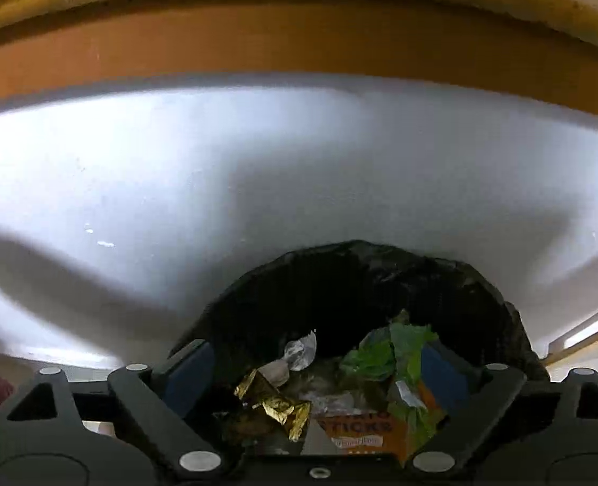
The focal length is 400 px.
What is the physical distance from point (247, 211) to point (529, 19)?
8.11 inches

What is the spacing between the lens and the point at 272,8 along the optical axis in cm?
12.5

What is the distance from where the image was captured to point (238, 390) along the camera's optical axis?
1.101 ft

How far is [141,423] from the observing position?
0.069 meters

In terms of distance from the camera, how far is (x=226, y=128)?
208 millimetres

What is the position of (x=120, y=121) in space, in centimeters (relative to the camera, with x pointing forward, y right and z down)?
(19.8, -9.9, -6.7)

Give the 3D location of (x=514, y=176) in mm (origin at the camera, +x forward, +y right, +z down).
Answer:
(239, 145, -46)

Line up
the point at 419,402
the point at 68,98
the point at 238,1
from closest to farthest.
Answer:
the point at 238,1
the point at 68,98
the point at 419,402

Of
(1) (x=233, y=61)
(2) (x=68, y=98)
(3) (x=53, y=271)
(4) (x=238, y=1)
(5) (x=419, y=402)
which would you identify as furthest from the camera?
(3) (x=53, y=271)

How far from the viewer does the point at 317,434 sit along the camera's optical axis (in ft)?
0.985

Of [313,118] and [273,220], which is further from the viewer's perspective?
[273,220]

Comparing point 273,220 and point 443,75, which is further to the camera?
point 273,220

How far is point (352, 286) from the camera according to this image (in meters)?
0.320

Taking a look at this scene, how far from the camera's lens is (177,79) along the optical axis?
0.178m

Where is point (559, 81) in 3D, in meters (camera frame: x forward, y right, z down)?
(0.141, 0.116, -0.074)

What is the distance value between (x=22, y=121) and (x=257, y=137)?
145mm

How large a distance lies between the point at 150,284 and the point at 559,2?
1.188 ft

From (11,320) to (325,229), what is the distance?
1.524ft

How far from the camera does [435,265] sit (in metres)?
0.303

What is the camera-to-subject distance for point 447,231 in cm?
29.3

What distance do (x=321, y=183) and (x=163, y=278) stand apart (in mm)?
181

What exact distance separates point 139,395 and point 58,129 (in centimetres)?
18.5

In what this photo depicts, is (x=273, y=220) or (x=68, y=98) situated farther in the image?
(x=273, y=220)
